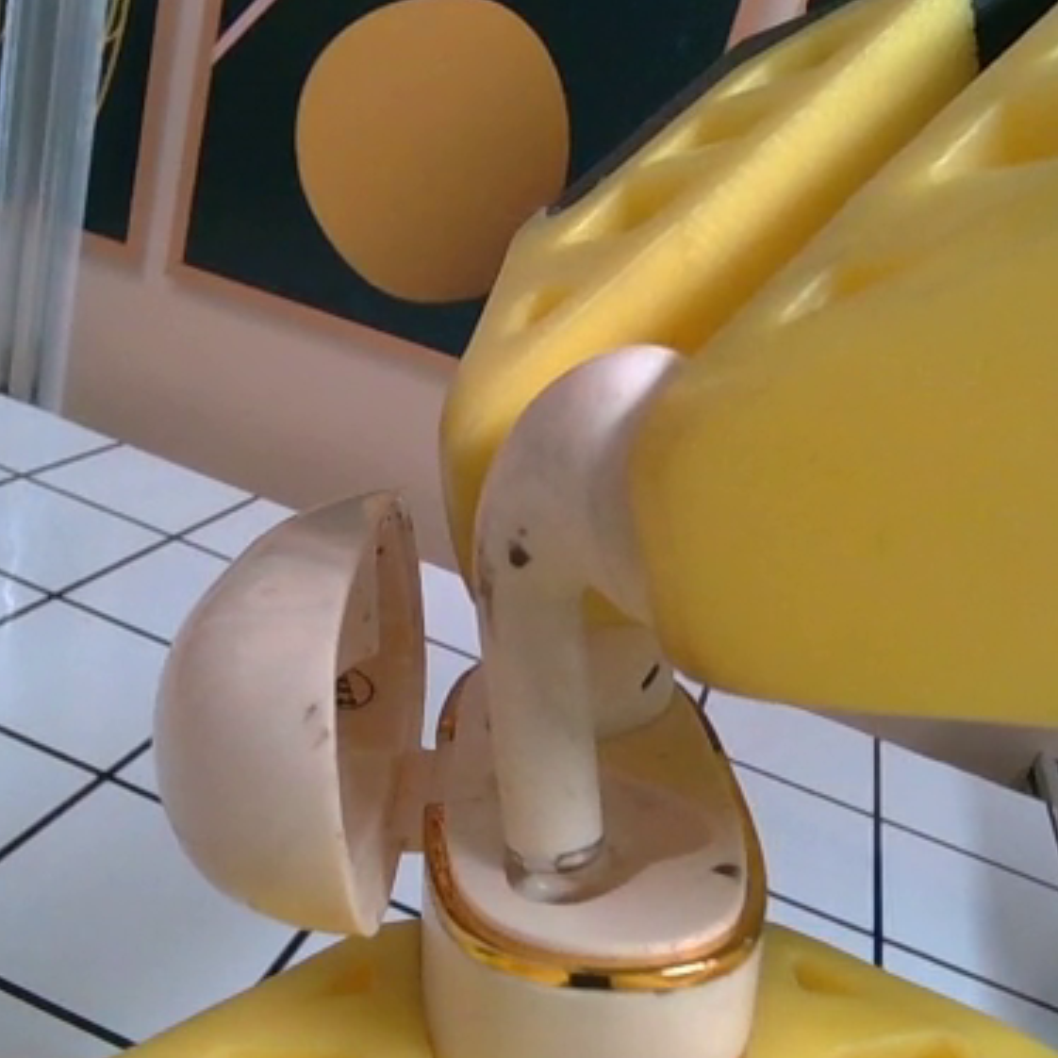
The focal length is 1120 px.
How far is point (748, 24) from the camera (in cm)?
61.4
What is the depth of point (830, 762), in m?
0.60
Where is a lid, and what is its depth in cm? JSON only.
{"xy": [287, 734], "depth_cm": 7.8}
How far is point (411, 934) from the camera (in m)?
0.09
